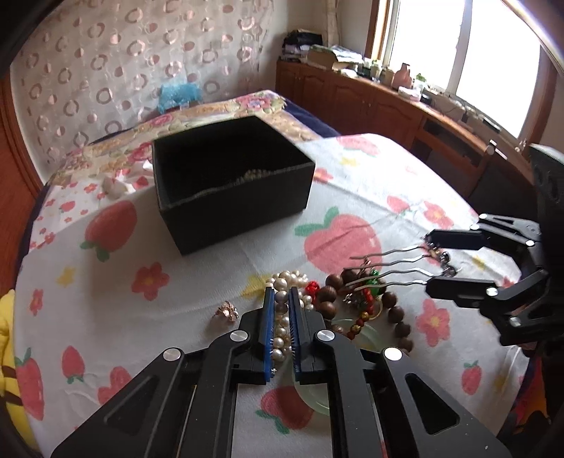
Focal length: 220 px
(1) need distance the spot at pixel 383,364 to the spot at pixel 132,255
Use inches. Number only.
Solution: 8.1
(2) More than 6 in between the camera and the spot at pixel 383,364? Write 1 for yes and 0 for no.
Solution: 0
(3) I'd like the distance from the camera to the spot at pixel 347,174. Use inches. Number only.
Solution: 10.3
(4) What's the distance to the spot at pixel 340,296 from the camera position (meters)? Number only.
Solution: 0.155
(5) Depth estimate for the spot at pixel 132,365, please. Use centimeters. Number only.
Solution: 11.0
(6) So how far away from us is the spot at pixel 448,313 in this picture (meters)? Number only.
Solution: 0.152
